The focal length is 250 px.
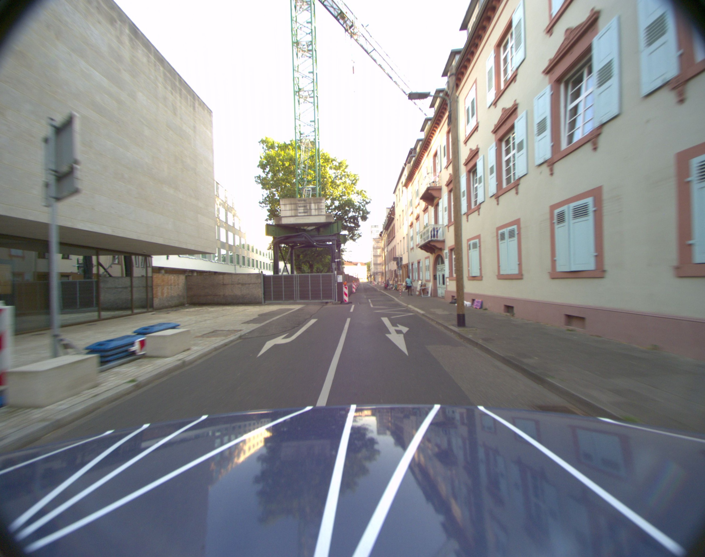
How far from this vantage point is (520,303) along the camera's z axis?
8.04 m

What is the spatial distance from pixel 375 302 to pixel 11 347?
15710 mm

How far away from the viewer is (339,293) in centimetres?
1616

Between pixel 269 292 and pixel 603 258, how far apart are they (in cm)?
1563

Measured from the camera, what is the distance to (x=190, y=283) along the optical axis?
16.2 meters

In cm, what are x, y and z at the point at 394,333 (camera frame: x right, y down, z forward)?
(128, 163, 781)

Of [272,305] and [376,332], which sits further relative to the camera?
[272,305]

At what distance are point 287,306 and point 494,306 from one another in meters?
11.7

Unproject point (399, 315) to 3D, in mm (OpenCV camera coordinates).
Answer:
(2100, 1569, 11467)

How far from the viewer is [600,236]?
527cm

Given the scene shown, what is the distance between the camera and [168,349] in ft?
16.8

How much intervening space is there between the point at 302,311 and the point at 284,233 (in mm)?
10802

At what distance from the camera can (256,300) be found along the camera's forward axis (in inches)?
640

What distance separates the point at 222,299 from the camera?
16.2 meters

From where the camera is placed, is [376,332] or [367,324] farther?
[367,324]

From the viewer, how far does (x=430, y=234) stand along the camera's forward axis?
15243 mm

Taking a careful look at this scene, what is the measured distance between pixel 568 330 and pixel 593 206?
2.99 meters

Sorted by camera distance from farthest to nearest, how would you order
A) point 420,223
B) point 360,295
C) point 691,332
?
point 360,295 > point 420,223 > point 691,332

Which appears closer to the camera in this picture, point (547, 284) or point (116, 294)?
point (547, 284)

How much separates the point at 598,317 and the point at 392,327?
5230 millimetres

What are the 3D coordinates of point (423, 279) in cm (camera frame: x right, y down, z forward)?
(587, -18, 2101)

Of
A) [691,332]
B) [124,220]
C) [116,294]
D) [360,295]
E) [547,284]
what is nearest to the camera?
[691,332]

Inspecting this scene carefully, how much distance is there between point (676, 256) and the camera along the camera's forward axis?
4.03 m
